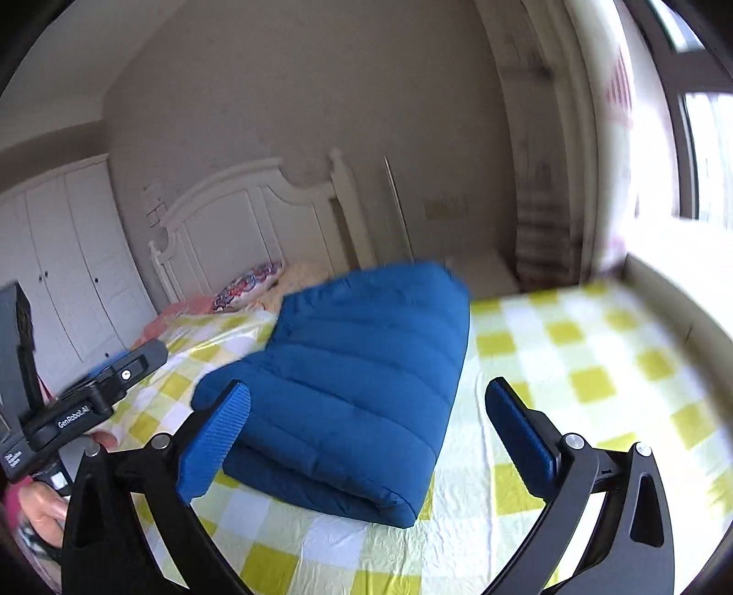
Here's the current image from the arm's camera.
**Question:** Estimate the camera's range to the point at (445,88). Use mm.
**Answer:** 927 mm

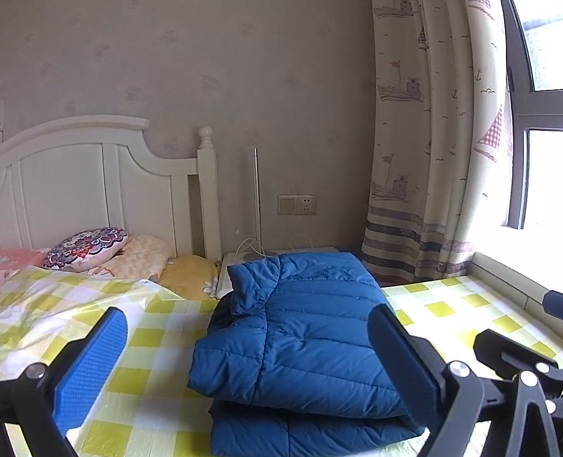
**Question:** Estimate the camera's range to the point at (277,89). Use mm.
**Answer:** 1198 mm

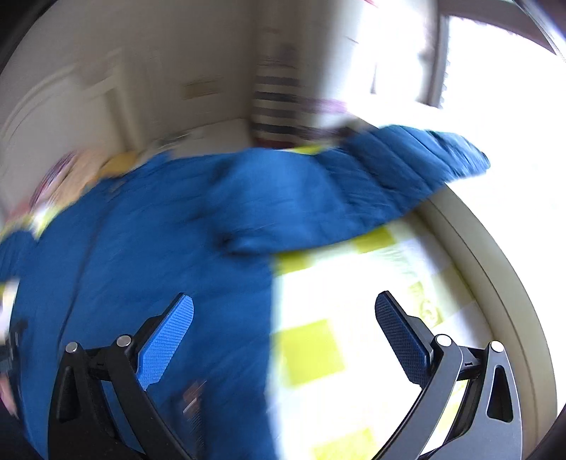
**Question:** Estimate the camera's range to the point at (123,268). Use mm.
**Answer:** 215 mm

